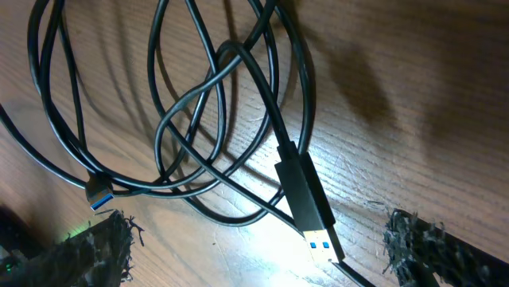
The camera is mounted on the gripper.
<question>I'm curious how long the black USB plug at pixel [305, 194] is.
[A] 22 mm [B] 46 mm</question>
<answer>B</answer>
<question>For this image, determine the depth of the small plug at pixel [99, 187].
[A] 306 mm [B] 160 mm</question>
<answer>B</answer>
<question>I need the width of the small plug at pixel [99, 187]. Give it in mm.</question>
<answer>16 mm</answer>
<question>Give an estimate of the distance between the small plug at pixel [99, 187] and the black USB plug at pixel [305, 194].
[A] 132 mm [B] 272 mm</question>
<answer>A</answer>
